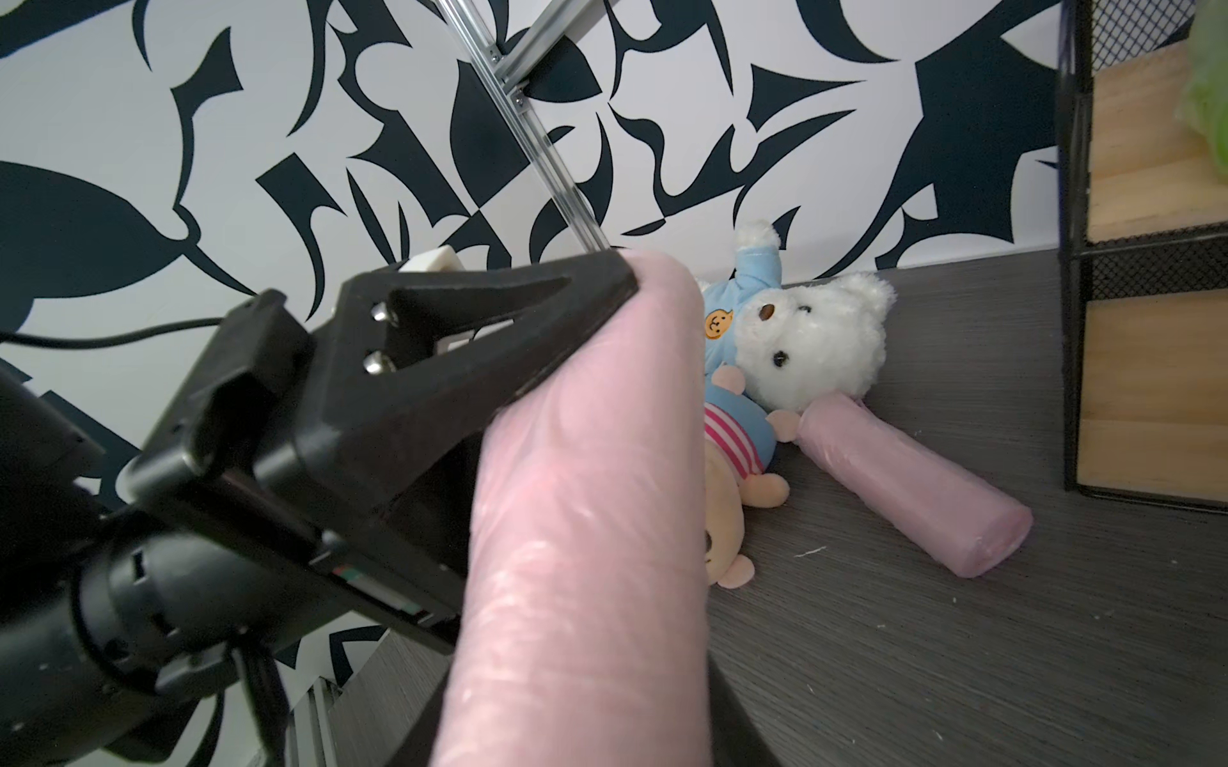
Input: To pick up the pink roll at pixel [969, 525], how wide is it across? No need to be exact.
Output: roughly 5 cm
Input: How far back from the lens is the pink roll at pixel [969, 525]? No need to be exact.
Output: 24 cm from the camera.
